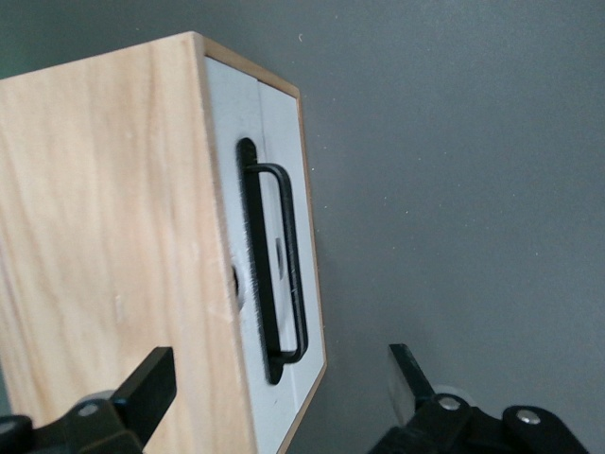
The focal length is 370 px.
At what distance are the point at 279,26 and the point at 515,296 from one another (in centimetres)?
39.9

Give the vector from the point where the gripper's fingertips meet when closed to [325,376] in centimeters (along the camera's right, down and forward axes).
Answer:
(3.7, 12.9, 31.4)

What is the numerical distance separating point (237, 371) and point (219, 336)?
2.8 centimetres

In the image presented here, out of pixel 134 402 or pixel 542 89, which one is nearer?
pixel 134 402

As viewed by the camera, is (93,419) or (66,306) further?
(66,306)

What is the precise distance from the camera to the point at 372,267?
0.433m

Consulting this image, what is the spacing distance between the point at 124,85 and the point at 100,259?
131 millimetres

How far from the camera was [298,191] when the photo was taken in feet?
1.324

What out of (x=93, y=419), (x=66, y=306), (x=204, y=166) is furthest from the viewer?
(x=66, y=306)

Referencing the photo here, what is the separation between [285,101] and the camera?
1.244 ft

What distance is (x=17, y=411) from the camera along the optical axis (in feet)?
1.146

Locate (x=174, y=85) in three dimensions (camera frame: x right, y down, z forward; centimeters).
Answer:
(-8.4, -9.4, 23.5)

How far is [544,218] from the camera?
37.0 centimetres

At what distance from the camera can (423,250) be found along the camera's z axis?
41.2 cm

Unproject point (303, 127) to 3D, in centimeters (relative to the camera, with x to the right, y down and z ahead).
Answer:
(-0.2, -12.1, 42.9)

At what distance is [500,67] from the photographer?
358mm

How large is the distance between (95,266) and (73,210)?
1.82 inches

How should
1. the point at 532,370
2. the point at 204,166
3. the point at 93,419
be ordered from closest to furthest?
the point at 93,419
the point at 204,166
the point at 532,370

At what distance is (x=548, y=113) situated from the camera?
1.159ft

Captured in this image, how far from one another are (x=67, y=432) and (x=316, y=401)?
1.434ft

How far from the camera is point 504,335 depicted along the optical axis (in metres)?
0.402

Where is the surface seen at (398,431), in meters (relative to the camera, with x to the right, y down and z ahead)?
(0.022, 0.048, 0.088)

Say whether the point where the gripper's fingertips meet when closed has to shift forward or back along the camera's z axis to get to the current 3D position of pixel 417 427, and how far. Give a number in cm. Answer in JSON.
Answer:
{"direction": "back", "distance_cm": 7.3}

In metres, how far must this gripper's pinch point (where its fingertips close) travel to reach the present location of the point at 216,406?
0.140

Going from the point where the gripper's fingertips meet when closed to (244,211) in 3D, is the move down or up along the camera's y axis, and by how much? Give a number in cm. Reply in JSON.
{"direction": "up", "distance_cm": 7.7}

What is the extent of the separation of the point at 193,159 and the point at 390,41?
26.6 cm

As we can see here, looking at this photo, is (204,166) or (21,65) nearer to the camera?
(204,166)
